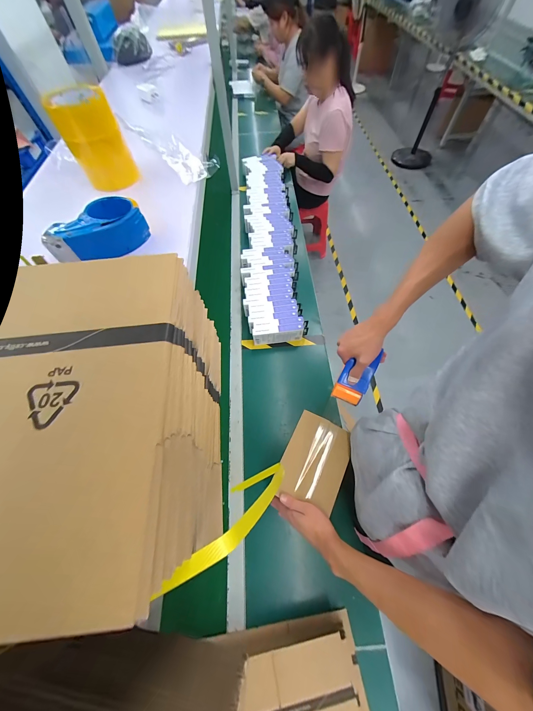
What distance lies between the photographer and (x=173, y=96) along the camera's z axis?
3.167 feet

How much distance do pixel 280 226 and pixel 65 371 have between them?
1.117 m

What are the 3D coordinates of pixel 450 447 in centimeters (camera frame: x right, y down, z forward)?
(22.6, 11.3, 29.1)

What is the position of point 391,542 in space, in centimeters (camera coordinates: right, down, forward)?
(21.1, 31.6, 40.1)

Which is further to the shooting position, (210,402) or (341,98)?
(341,98)

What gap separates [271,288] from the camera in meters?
0.898

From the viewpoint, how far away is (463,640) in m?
0.271

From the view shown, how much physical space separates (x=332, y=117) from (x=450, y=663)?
177.9cm

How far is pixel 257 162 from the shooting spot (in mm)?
1344

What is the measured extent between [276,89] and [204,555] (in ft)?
9.395

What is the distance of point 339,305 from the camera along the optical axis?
2072 mm

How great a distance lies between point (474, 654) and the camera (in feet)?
0.847

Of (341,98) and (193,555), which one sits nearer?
(193,555)

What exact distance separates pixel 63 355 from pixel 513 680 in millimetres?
499

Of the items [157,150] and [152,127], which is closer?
[157,150]

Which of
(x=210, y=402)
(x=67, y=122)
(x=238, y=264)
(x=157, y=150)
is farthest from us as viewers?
(x=238, y=264)

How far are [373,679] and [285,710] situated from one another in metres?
0.209

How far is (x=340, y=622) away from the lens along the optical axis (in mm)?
527

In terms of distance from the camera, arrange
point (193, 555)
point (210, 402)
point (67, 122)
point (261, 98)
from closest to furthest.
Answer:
point (193, 555) < point (210, 402) < point (67, 122) < point (261, 98)

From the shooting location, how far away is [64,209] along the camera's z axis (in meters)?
0.590

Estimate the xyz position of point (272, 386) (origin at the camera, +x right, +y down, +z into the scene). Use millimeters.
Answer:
(22, 105, 794)

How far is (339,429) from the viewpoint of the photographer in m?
0.572

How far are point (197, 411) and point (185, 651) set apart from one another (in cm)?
18.1
